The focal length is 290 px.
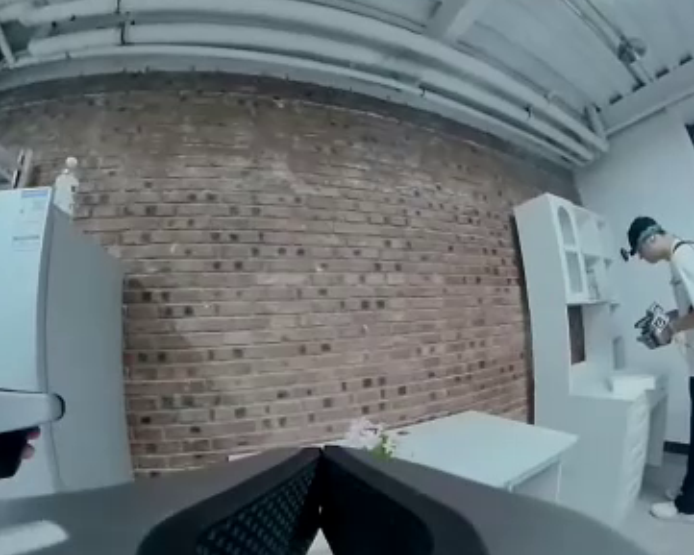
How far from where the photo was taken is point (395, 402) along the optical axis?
4.044ft

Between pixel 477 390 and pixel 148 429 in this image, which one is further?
pixel 477 390

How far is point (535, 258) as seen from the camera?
158.4cm

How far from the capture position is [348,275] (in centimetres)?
127.1

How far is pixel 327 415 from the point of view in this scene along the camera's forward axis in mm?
1108

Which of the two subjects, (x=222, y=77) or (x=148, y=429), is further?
(x=222, y=77)

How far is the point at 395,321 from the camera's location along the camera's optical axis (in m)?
1.313

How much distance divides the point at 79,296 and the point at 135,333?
16.44 inches

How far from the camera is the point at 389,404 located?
1221mm

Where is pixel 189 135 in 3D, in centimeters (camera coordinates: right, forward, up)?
(-68.6, 112.6, 65.0)

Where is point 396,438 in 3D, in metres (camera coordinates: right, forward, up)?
(0.217, 1.088, -0.665)

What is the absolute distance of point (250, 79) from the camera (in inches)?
51.21

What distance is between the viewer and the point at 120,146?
999 millimetres

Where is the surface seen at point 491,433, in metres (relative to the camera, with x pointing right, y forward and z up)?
(0.607, 1.037, -0.627)

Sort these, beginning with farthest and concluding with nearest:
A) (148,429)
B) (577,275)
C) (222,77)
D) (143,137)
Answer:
(577,275) → (222,77) → (143,137) → (148,429)

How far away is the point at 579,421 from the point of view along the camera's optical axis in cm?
122.3

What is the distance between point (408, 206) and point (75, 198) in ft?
5.010

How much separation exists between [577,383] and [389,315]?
1.243 m

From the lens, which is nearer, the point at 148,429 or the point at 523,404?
the point at 148,429

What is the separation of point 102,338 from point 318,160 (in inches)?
45.04

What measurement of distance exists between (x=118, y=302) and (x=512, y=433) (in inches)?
61.73

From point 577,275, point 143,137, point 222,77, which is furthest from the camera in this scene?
point 577,275

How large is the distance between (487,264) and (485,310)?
27.2 centimetres
